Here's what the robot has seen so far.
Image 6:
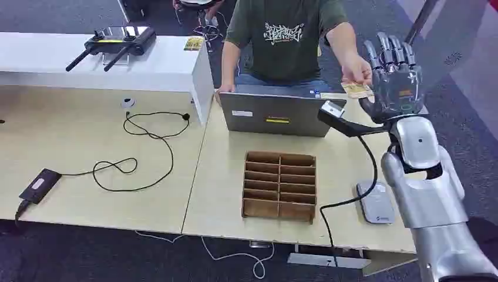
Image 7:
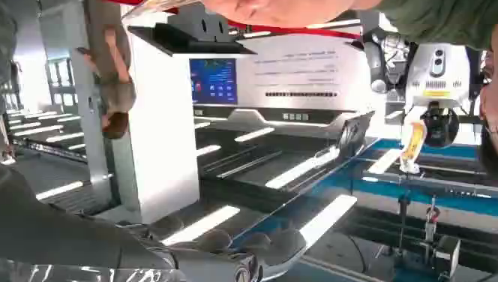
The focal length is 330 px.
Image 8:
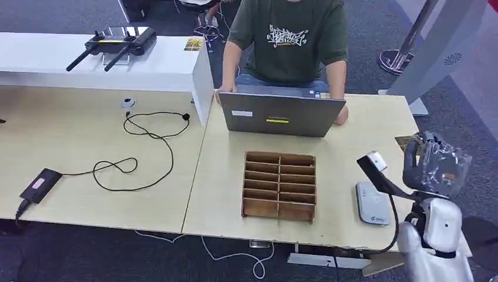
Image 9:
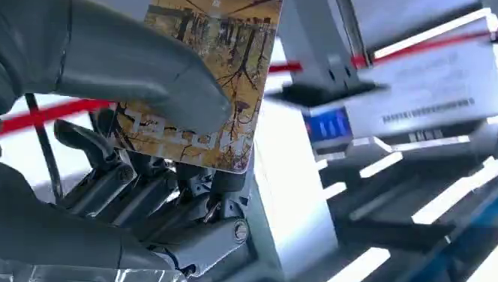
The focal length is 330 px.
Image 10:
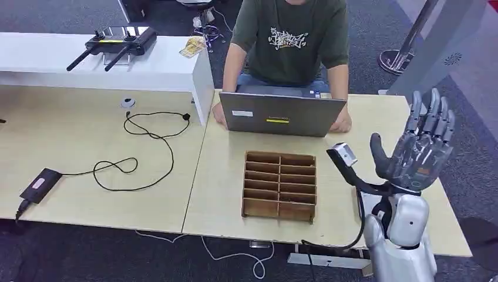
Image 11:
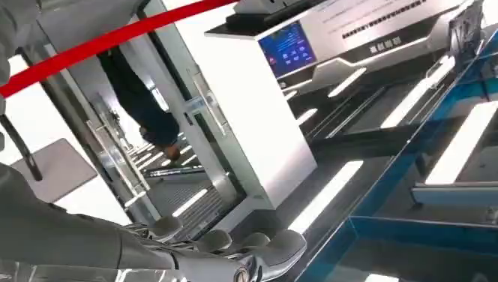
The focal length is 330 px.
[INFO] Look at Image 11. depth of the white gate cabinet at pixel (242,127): 3.5 meters
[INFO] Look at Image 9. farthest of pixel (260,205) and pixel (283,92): pixel (260,205)
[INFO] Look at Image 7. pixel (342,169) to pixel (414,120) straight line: 2.8 meters
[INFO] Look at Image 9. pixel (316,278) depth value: 3.4 meters
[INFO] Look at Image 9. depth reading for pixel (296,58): 1.4 meters
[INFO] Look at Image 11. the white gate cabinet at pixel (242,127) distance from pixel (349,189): 1.3 meters
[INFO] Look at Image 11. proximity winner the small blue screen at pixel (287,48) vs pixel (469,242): pixel (469,242)
